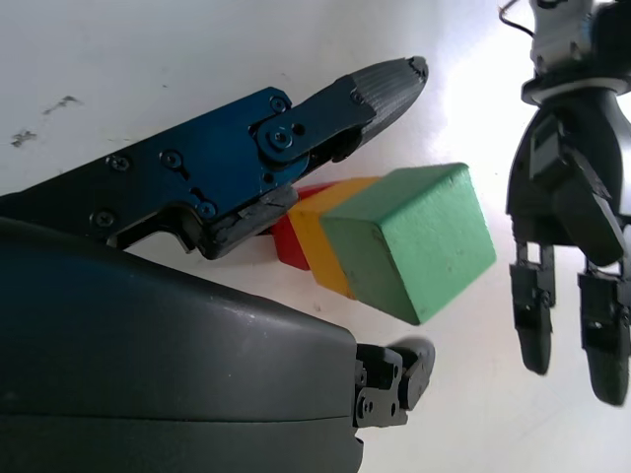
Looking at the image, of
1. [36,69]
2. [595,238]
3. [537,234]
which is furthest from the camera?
[537,234]

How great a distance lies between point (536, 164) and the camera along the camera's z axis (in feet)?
0.81

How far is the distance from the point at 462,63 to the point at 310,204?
220 mm

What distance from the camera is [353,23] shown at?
0.911ft

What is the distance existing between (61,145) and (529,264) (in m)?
0.31

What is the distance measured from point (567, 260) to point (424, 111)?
9.51 inches

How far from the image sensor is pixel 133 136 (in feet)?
0.72

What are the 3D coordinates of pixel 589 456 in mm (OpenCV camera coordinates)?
(313, 259, 453)

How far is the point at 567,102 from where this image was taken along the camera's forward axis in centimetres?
24.0

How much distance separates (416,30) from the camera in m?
0.30

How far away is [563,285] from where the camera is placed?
16.25 inches

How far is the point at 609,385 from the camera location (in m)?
0.26

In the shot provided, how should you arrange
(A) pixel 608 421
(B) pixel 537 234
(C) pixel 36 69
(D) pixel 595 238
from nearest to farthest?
(C) pixel 36 69 → (D) pixel 595 238 → (B) pixel 537 234 → (A) pixel 608 421

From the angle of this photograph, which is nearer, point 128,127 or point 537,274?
point 128,127

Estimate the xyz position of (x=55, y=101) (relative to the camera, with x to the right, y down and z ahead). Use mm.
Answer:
(-142, -71, 202)

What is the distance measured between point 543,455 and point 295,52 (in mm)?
468

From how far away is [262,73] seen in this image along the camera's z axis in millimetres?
251

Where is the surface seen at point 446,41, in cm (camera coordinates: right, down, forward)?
(10.0, -16.1, 31.7)

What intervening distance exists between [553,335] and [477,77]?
27.9 centimetres

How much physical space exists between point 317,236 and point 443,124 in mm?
193

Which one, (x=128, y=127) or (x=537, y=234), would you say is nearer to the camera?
(x=128, y=127)

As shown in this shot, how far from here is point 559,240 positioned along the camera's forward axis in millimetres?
265

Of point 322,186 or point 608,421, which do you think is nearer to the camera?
point 322,186
